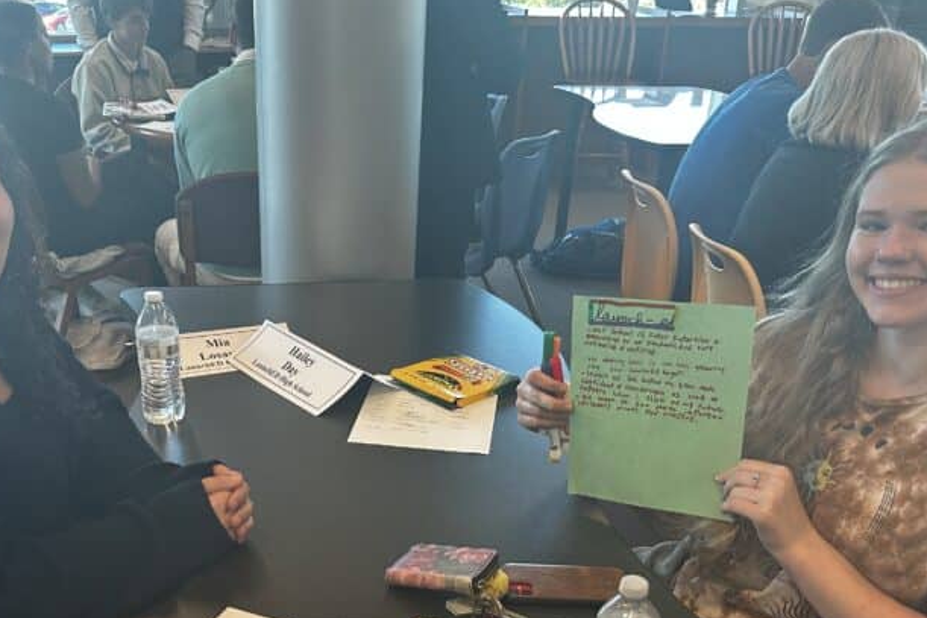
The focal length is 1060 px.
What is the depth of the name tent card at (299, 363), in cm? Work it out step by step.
Edge pixels: (246, 340), (344, 397)
True size ≈ 19.1 cm
Apparent size = √((344 − 246)² + (397 − 340)²) = 113 px
Distance = focal length × true size / apparent size = 1060 × 19.1 / 113 = 179.2 cm
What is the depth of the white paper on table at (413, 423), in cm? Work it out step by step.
Edge pixels: (357, 413), (494, 427)
True size ≈ 20.9 cm
Apparent size = √((494 − 357)² + (427 − 413)²) = 138 px
Distance = focal length × true size / apparent size = 1060 × 20.9 / 138 = 160.5 cm
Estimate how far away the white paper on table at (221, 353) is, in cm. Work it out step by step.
Edge pixels: (179, 338), (260, 329)
True size ≈ 14.5 cm
Apparent size = √((260 − 179)² + (338 − 329)²) = 81 px
Distance = focal length × true size / apparent size = 1060 × 14.5 / 81 = 189.8 cm
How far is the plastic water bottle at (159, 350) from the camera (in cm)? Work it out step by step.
Edge pixels: (153, 290), (164, 428)
True size ≈ 21.8 cm
Apparent size = √((164 − 153)² + (428 − 290)²) = 138 px
Distance = focal length × true size / apparent size = 1060 × 21.8 / 138 = 167.4 cm
